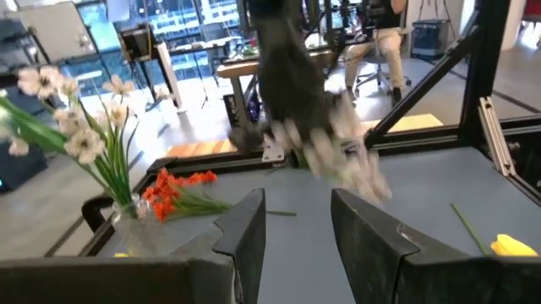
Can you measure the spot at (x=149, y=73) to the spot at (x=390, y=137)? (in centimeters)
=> Around 416.3 centimeters.
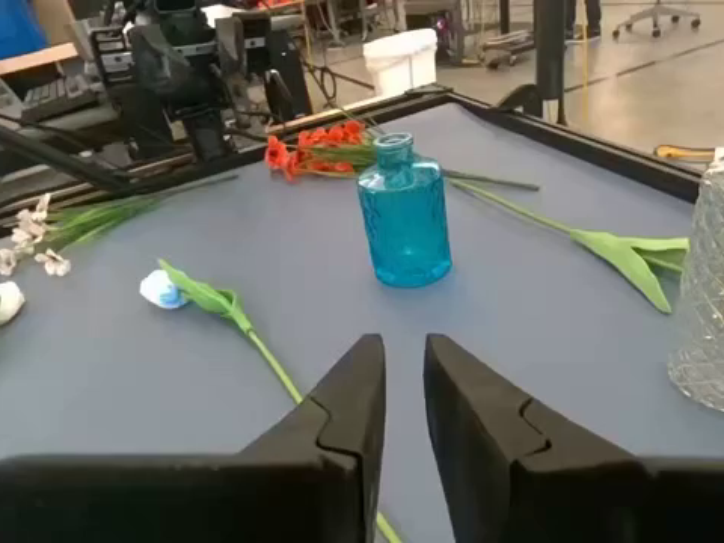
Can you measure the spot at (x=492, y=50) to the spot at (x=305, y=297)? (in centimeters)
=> Around 476.2 centimeters.
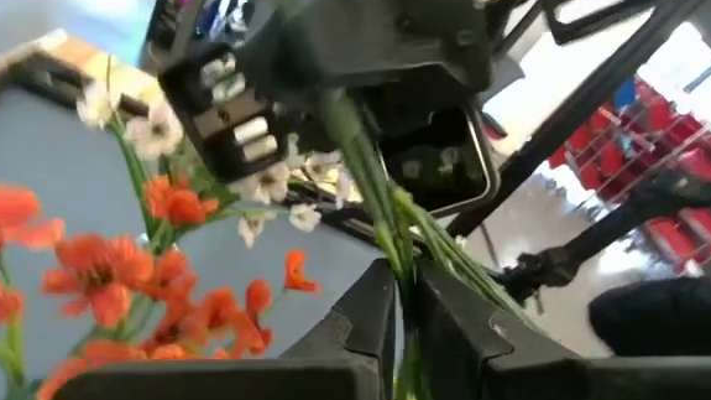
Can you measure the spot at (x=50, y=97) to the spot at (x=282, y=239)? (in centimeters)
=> Around 39.0 centimeters.
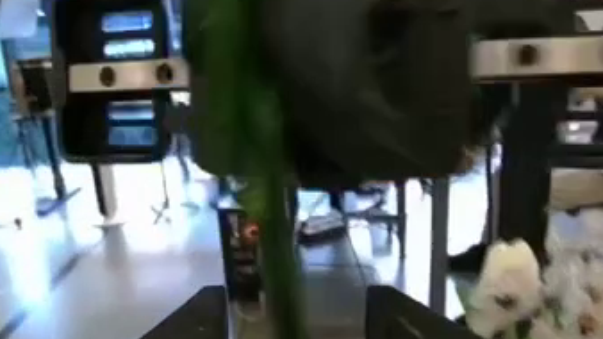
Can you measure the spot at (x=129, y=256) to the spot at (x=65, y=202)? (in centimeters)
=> Around 119.1 centimeters.
